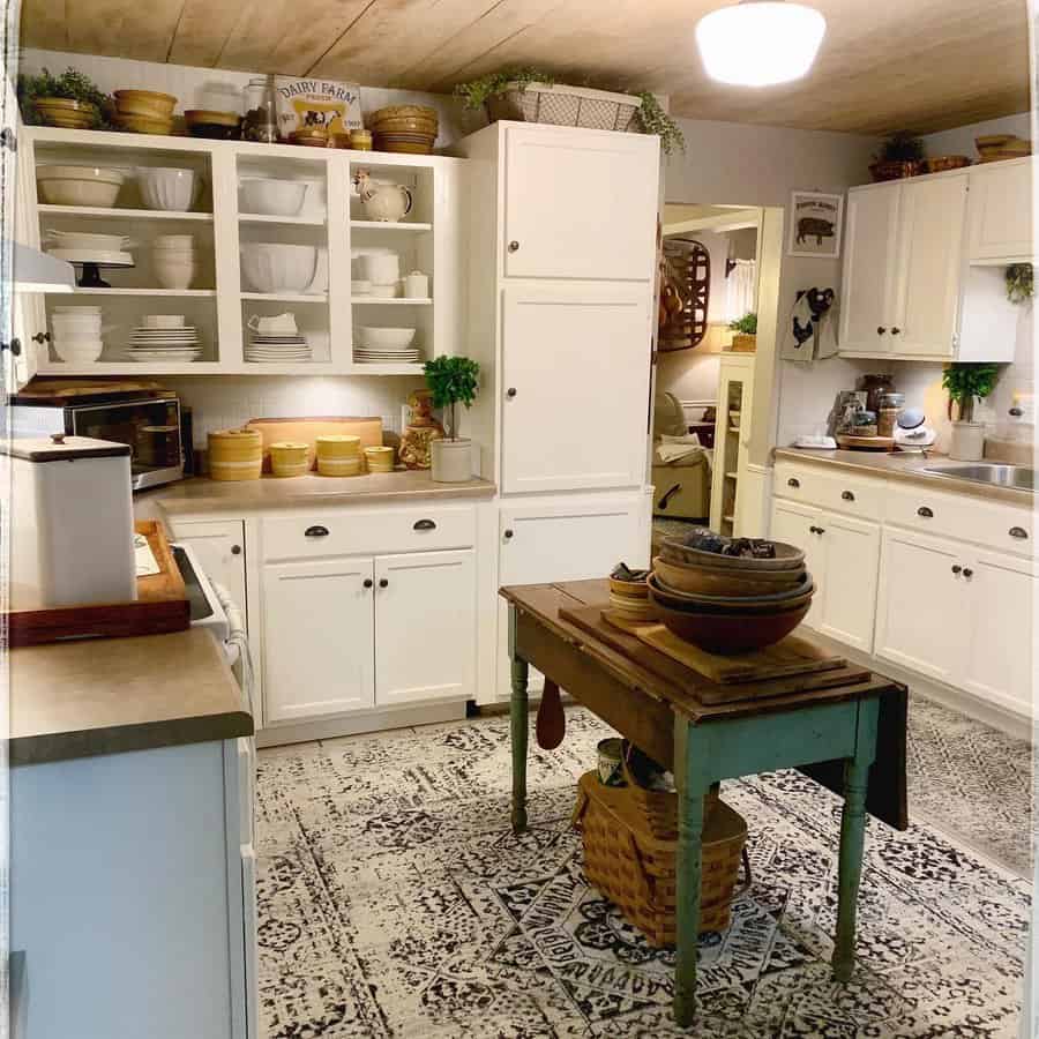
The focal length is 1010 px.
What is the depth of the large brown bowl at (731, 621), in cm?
211.5
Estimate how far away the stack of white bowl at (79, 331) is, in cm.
336.3
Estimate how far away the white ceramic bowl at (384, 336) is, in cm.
387.9
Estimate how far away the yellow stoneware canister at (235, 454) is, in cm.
373.0
